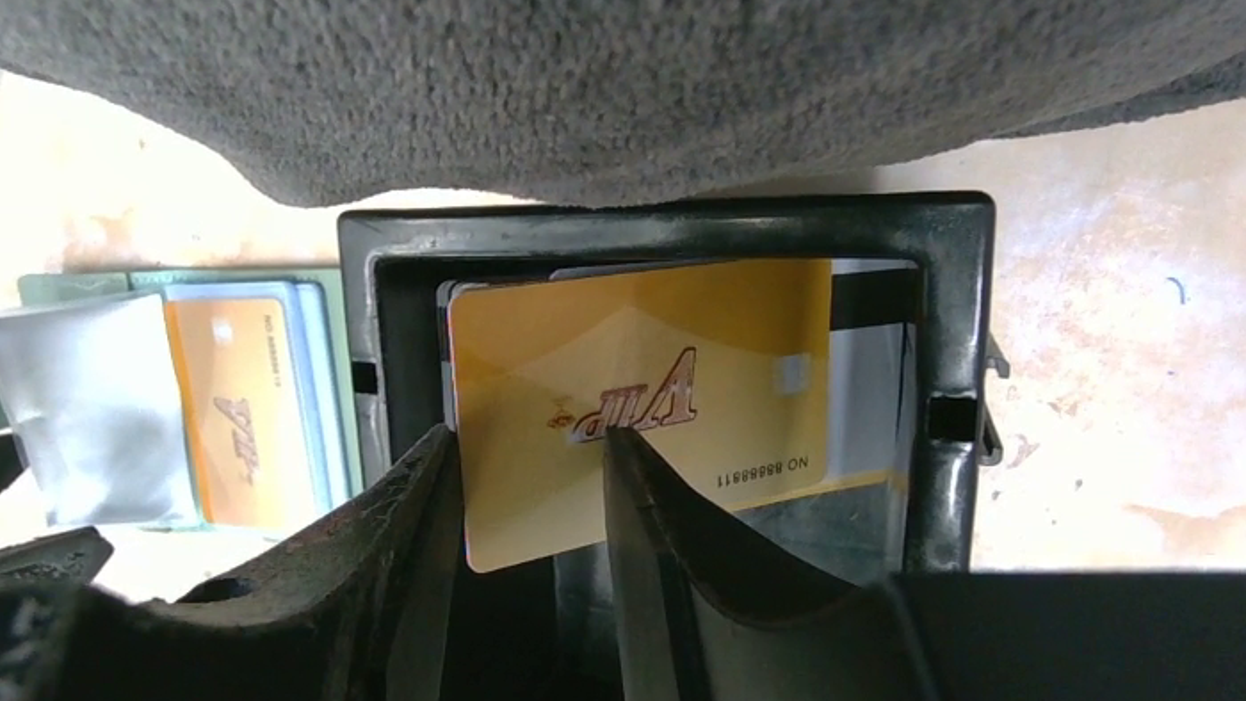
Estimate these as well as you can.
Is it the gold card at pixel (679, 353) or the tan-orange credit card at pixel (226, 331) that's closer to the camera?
the gold card
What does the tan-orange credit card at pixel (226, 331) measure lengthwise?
8.4 cm
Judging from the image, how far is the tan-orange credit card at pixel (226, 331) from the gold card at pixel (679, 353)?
18.4 cm
